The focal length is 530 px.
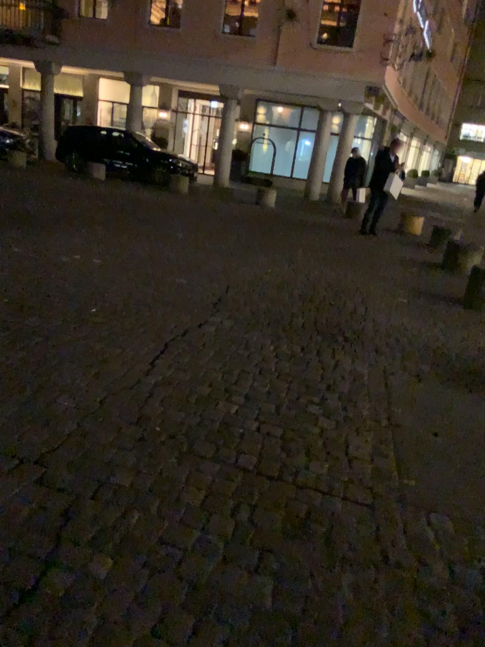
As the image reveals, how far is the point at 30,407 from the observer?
228cm

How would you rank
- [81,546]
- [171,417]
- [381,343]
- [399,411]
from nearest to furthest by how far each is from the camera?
[81,546], [171,417], [399,411], [381,343]

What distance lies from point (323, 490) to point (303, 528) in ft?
0.83

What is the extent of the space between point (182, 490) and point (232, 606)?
52cm

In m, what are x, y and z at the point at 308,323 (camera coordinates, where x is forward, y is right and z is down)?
(4.04, 0.51, 0.05)

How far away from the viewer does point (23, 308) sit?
3.41 m

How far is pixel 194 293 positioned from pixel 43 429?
7.71 ft

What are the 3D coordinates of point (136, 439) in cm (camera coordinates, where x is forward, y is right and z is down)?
(217, -43, 50)

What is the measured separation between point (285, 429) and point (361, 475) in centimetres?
41

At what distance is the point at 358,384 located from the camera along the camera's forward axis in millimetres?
3088

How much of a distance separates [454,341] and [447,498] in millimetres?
2333

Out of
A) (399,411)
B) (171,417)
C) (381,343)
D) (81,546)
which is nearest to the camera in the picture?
(81,546)

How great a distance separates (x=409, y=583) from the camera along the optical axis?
1.64m

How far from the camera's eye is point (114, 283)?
14.0 ft

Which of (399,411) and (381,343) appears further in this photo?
(381,343)

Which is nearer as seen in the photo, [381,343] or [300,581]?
[300,581]

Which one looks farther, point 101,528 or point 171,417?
point 171,417

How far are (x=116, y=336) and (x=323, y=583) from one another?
2.02 meters

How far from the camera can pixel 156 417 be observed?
237 cm

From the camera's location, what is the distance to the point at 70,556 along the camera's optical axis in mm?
1530

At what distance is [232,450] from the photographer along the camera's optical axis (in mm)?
2215

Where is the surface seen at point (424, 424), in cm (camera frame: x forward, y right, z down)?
(272, 94, 55)

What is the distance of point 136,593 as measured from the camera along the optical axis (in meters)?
1.45
